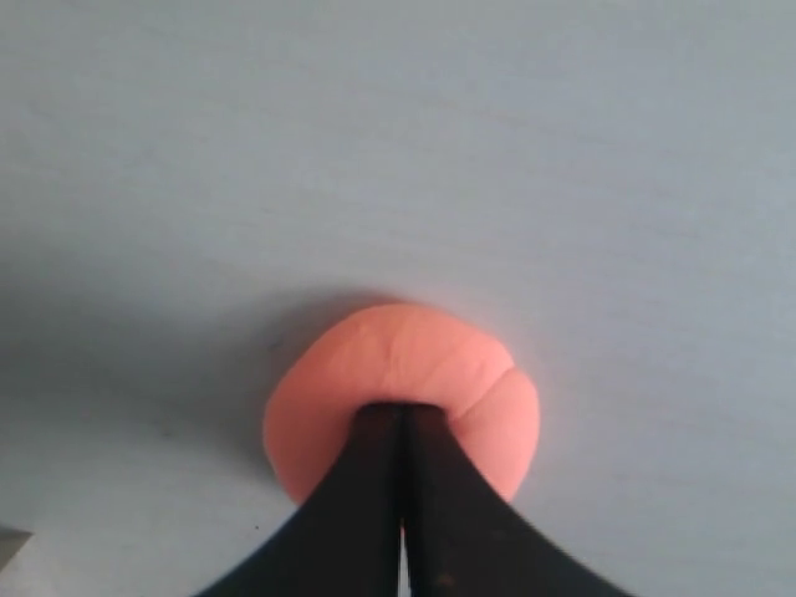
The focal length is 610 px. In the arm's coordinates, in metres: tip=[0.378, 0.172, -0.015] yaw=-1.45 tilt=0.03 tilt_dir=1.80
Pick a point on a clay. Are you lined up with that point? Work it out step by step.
Clay: pixel (411, 366)
Going straight down, the gripper lands at: (404, 427)
Offset right in the image ≈ 0.001 m
Offset up in the image ≈ 0.019 m
Image right, in the arm's axes = (cos(yaw), sin(yaw)) = (cos(-1.45), sin(-1.45)) = (0.121, -0.993)
Image up, in the arm's axes = (-sin(yaw), cos(yaw)) = (0.993, 0.121)
Move = offset right × image right + offset up × image up = 0.001 × (0.121, -0.993) + 0.019 × (0.993, 0.121) = (0.019, 0.001) m
Goal = tip + move = (0.378, 0.172) + (0.019, 0.001) = (0.397, 0.173) m
Distance to move = √(0.019² + 0.001²) = 0.019 m
Lined up (within 0.02 m)? 0.019 < 0.02, so yes
